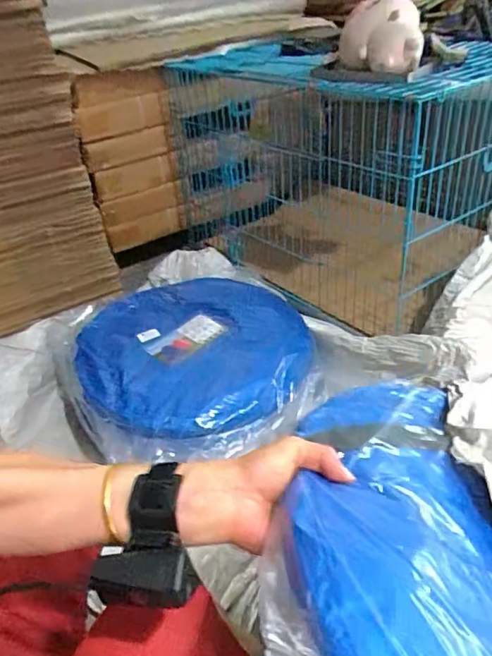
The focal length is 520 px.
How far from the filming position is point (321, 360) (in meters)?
1.15

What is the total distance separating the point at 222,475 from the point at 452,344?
2.426 ft

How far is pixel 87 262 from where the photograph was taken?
129.8 cm

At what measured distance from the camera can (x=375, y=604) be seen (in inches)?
11.64

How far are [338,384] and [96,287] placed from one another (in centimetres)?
66.6

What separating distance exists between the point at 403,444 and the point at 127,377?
744 millimetres

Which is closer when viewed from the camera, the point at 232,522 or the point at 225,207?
the point at 232,522

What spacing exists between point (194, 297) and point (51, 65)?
599 millimetres

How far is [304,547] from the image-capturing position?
0.34 m

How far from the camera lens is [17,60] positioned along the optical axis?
1026mm

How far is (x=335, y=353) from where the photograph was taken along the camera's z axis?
117.4 centimetres

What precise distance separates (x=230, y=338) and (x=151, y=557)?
0.86 meters

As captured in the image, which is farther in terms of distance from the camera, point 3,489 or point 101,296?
point 101,296

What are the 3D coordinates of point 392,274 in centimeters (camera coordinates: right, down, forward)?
(44.0, -16.2, 156.4)

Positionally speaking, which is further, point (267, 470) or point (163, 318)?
point (163, 318)

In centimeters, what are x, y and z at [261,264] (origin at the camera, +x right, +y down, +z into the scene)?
(4.7, -19.6, 160.2)

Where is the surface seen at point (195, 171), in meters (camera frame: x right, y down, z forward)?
(-0.164, -0.509, 1.695)

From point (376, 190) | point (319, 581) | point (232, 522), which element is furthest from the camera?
point (376, 190)

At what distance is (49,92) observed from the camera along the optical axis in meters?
1.08

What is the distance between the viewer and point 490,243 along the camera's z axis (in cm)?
115.7

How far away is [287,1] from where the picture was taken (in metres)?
1.71

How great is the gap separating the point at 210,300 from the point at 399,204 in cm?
77.5

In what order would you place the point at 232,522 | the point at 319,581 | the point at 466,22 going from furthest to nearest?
the point at 466,22 > the point at 232,522 > the point at 319,581
